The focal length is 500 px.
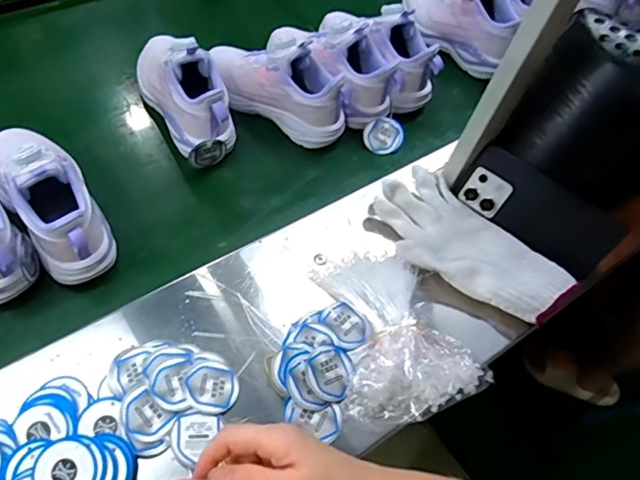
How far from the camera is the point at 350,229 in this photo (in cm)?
57.4

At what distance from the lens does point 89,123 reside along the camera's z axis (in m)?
0.636

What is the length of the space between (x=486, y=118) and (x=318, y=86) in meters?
0.223

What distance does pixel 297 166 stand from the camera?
25.22 inches

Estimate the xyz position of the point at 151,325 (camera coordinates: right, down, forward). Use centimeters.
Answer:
(-16.1, 8.2, 46.2)

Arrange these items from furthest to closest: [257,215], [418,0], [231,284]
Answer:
[418,0], [257,215], [231,284]

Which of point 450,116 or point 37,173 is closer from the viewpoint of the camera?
point 37,173

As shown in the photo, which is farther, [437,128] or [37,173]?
[437,128]

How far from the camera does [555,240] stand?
22.28 inches

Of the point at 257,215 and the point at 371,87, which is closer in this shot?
the point at 257,215

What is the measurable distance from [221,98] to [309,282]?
0.753ft

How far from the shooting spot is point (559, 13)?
44.8 centimetres

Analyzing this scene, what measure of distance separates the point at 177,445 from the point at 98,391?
87mm

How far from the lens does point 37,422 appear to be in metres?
0.388

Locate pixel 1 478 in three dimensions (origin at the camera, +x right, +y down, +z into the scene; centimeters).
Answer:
(-24.8, 18.6, 36.0)

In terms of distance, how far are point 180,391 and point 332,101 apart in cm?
37.9

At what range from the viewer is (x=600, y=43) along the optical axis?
1.709ft

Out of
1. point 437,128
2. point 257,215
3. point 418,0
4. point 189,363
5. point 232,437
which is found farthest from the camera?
point 418,0

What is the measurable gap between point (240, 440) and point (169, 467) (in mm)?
103

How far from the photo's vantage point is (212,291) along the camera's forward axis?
494 mm

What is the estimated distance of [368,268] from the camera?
20.32 inches

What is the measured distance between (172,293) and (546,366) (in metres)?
1.132

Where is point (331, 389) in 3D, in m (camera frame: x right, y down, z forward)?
(0.009, 0.134, 0.448)
